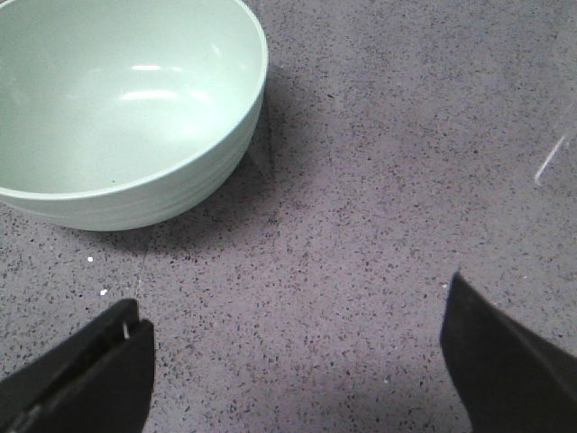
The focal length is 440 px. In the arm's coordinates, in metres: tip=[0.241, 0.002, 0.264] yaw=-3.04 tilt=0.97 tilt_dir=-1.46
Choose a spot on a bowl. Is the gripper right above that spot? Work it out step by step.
Bowl: pixel (131, 99)
Going straight down, the gripper lands at: (303, 426)
Offset right in the image ~ -0.128 m
Offset up in the image ~ 0.232 m
Image right, in the arm's axes = (cos(yaw), sin(yaw)) = (cos(-3.04), sin(-3.04)) = (-0.995, -0.101)
Image up, in the arm's axes = (-sin(yaw), cos(yaw)) = (0.101, -0.995)
Move = offset right * image right + offset up * image up = -0.128 * (-0.995, -0.101) + 0.232 * (0.101, -0.995) = (0.151, -0.218) m
New position = tip + move = (0.241, 0.002) + (0.151, -0.218) = (0.392, -0.216) m
Distance to move = sqrt(0.151**2 + (-0.218)**2) = 0.265 m
Lined up (within 0.02 m)? 0.265 >= 0.02, so no
